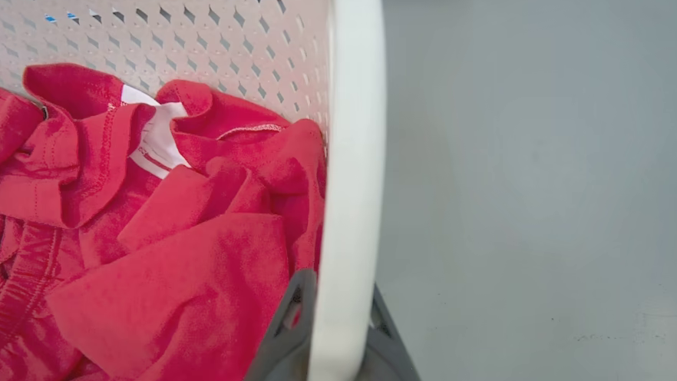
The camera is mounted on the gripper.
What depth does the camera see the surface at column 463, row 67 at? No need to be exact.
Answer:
20 centimeters or so.
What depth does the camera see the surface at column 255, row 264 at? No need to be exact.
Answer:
15 centimeters or so.
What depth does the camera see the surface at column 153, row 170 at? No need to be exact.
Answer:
18 centimeters or so.
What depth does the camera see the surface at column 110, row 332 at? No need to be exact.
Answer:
14 centimeters or so.
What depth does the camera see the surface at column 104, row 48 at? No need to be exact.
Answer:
19 centimeters or so.
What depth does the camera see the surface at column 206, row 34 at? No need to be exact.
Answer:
18 centimeters or so.
